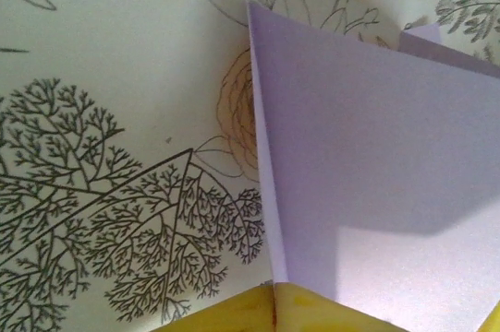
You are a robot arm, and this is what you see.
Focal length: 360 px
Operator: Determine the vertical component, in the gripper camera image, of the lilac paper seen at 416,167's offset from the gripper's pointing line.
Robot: up by 2.3 centimetres
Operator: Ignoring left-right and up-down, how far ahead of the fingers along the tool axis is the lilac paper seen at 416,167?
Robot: 3.3 centimetres
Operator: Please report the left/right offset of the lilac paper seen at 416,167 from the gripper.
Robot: right by 4.4 centimetres
